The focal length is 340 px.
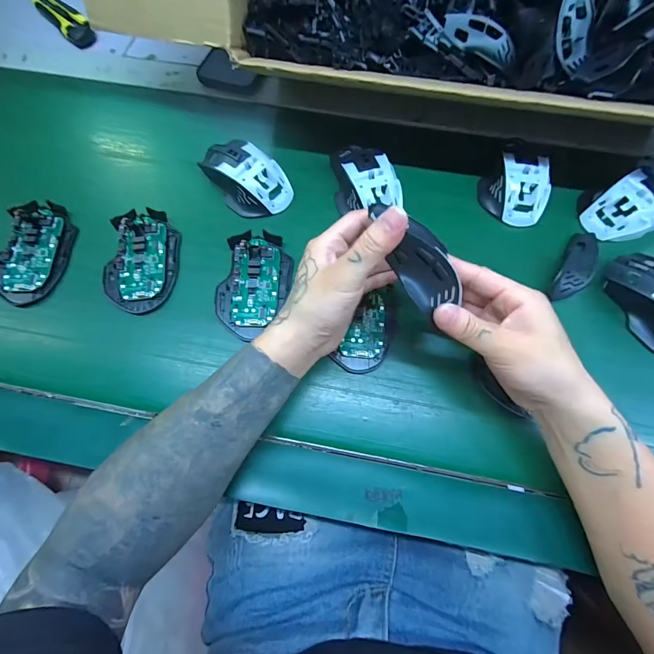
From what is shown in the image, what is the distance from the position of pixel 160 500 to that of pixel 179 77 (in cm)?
52.1

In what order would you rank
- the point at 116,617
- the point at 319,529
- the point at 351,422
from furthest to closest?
the point at 319,529, the point at 351,422, the point at 116,617

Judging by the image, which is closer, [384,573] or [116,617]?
[116,617]

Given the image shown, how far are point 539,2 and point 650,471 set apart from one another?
17.07 inches

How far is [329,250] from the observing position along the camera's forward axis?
26.1 centimetres

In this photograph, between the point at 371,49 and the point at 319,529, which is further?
the point at 319,529

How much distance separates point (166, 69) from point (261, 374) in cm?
48.3

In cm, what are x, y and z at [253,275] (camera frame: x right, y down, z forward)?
(-7.7, -5.4, 35.6)

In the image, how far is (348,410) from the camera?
327mm

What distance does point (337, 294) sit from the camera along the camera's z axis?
236 mm

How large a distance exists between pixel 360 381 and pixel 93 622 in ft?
0.802

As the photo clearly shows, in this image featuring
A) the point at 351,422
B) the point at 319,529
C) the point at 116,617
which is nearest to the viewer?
the point at 116,617

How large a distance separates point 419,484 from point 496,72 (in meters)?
0.407

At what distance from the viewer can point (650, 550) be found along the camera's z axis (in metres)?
0.236

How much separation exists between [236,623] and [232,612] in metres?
0.012

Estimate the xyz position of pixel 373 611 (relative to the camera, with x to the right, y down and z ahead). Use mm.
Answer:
(47, 285, 359)

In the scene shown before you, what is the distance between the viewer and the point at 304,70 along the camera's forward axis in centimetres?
31.1

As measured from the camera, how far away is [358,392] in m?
0.330

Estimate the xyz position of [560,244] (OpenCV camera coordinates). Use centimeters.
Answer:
(25.2, -9.0, 37.3)

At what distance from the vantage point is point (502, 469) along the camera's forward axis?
31.5 centimetres

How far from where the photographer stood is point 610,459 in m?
0.241

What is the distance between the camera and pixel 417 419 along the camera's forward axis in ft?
1.066
